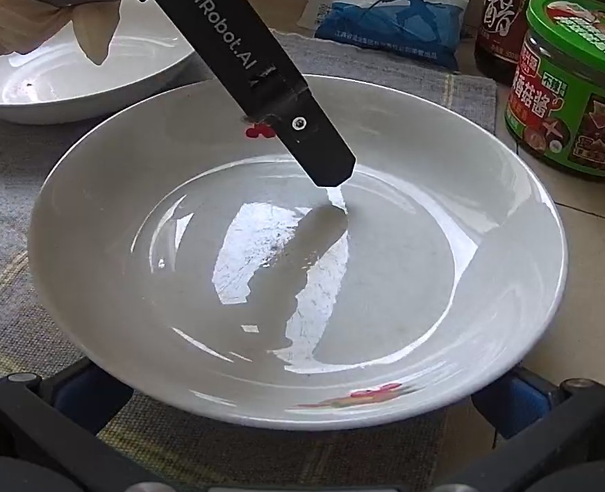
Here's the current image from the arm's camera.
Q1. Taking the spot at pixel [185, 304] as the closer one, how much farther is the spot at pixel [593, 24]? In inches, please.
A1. The spot at pixel [593, 24] sits 4 inches further back.

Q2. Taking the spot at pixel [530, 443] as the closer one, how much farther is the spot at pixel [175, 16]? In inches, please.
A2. The spot at pixel [175, 16] sits 2 inches further back.

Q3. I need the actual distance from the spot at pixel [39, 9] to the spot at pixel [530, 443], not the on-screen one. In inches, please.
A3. Approximately 8 inches.

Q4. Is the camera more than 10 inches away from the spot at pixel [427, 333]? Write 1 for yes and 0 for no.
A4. 0

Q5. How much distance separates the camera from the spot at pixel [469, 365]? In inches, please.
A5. It's 5 inches away.

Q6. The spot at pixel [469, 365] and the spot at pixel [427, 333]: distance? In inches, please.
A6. approx 1 inch

